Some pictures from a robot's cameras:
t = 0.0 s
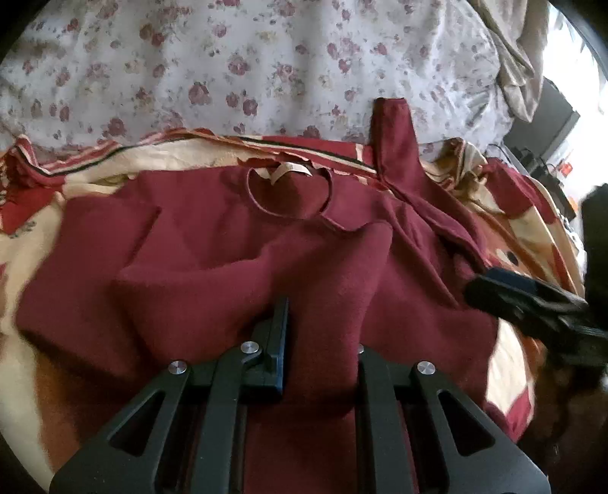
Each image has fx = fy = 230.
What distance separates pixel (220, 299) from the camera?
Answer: I'd say 11.1 centimetres.
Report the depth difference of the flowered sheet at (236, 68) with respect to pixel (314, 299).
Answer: 11.1 centimetres behind.
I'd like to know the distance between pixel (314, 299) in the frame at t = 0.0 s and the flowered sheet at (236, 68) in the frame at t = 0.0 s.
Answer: I'd say 27.7 centimetres.
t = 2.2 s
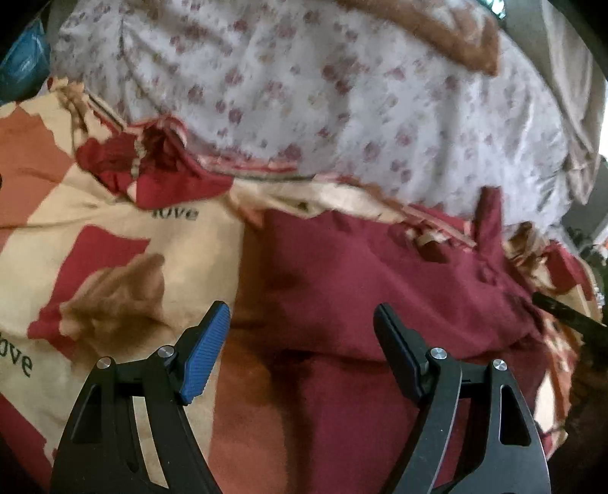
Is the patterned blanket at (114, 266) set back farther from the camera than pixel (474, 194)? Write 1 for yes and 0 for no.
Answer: 0
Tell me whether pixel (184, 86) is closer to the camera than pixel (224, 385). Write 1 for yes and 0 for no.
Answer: 0
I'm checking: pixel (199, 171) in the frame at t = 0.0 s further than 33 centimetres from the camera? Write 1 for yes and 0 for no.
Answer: 0
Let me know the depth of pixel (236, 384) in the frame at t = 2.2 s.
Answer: That's 12.5 centimetres.
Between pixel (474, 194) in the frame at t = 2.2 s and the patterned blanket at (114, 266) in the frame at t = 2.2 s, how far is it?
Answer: I get 53.8 centimetres.
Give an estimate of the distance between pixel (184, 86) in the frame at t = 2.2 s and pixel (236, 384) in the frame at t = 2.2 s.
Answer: Straight line: 34.9 centimetres.
